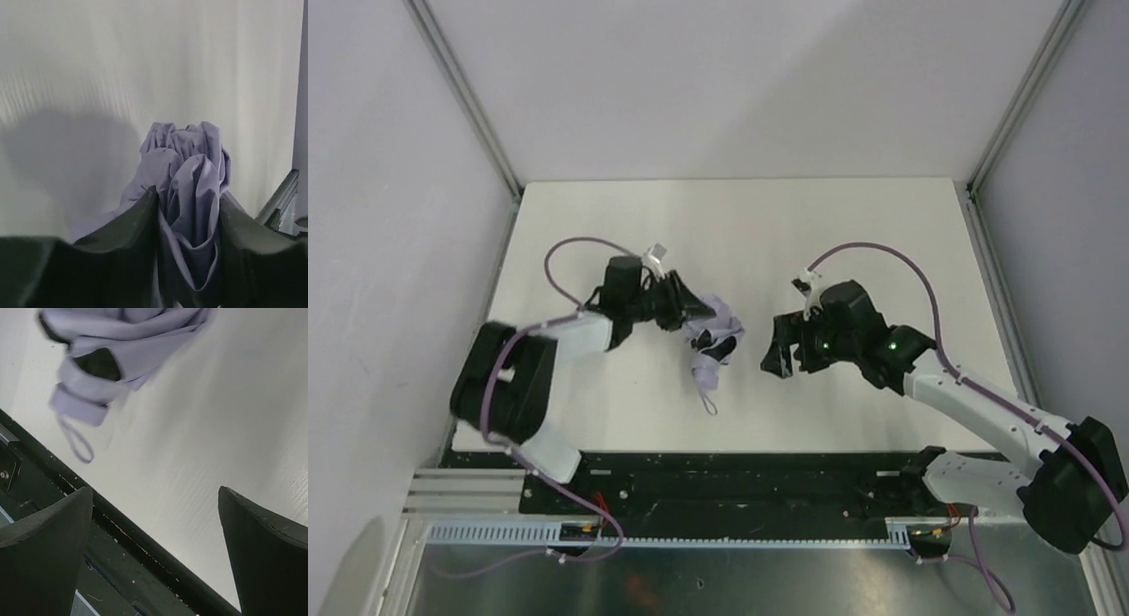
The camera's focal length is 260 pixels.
gap between jaw tips and the umbrella at (190, 178)? Answer in a sentence. From the end effector fingertips to the umbrella at (190, 178) it is 0.032 metres.
